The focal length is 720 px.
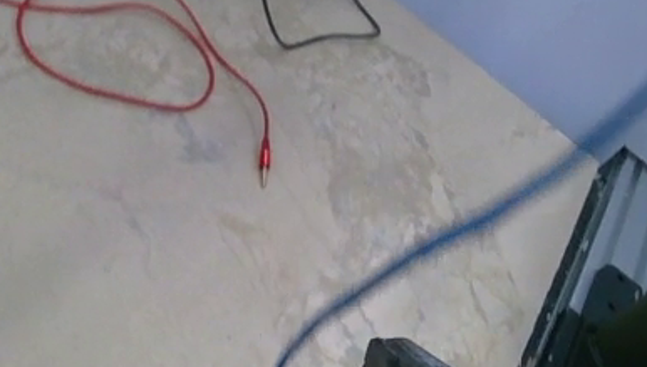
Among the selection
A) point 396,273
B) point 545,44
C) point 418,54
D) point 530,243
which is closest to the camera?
point 396,273

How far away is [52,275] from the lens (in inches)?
13.76

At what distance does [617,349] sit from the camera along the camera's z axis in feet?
1.599

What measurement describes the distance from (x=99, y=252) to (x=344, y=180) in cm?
20.0

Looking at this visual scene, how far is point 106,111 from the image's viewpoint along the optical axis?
0.443 m

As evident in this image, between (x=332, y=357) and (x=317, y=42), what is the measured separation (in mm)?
301

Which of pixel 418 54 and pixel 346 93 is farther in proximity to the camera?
pixel 418 54

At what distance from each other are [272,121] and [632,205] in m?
0.366

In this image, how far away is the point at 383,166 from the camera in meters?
0.550

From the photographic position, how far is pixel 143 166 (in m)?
0.429

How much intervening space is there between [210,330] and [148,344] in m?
0.037

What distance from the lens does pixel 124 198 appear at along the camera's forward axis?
0.406m

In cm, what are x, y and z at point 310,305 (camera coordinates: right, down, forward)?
(-0.9, 7.3, 42.5)

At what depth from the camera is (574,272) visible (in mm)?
578

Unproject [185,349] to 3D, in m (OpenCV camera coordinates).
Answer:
(-0.072, 0.086, 0.362)

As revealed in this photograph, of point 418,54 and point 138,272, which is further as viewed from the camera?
point 418,54

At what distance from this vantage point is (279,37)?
0.572 meters

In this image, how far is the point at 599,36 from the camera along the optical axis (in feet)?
2.349

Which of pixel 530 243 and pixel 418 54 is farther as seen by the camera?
pixel 418 54

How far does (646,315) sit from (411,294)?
14.5 centimetres

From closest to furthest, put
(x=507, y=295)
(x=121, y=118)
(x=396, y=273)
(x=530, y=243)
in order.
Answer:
(x=121, y=118) < (x=396, y=273) < (x=507, y=295) < (x=530, y=243)

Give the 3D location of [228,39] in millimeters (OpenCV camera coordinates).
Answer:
(-75, -110, 558)

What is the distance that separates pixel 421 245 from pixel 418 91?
182mm
